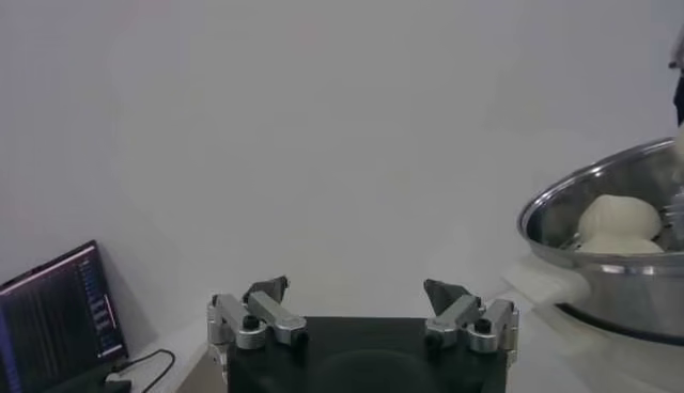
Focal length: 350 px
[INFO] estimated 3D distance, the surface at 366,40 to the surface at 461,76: 18.6cm
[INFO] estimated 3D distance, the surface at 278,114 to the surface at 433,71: 30.0cm
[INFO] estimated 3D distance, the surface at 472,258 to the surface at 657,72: 45.5cm
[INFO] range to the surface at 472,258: 68.9cm
